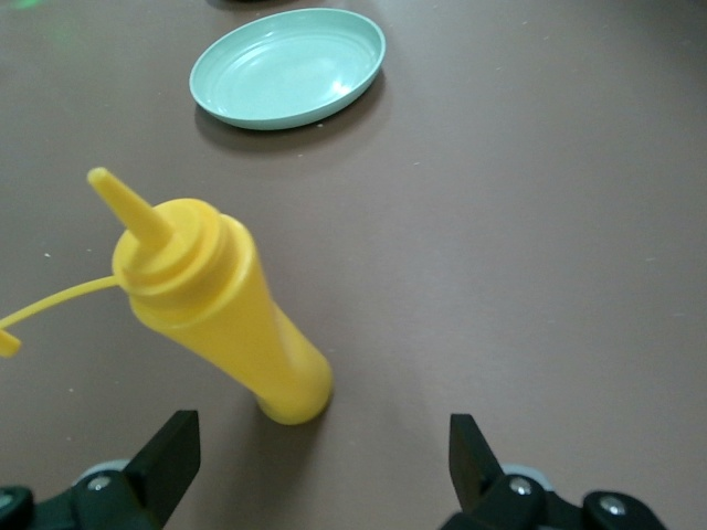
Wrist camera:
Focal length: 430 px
### Depth reading at point (341, 163)?
Around 36.4 centimeters

### Depth reading at point (584, 214)?
Around 29.9 centimeters

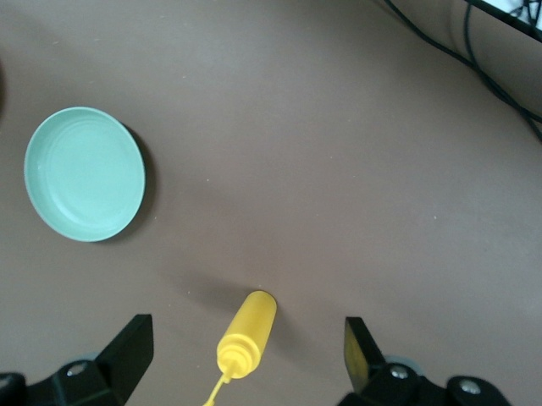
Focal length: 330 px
### Depth reading at point (470, 271)?
Around 43.3 centimeters

### Depth reading at point (403, 320)?
Around 45.5 centimeters

